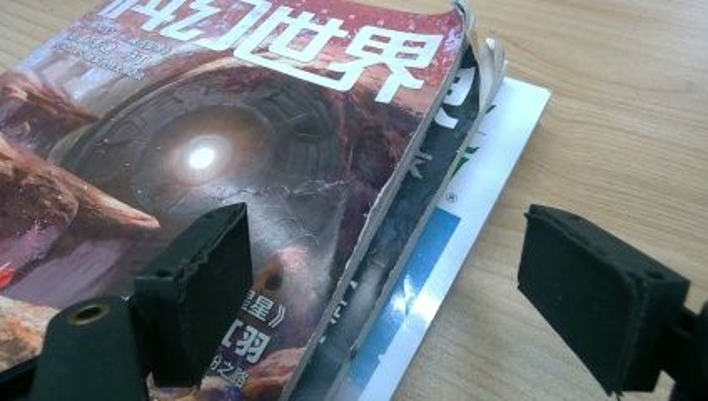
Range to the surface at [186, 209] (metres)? About 0.118 m from the camera.
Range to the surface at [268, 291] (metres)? About 0.101 m from the camera.
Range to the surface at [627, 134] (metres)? About 0.159 m from the camera.
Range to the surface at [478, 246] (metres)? About 0.138 m from the camera.
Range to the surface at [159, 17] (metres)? About 0.174 m from the camera.
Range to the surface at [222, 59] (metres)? About 0.154 m from the camera.
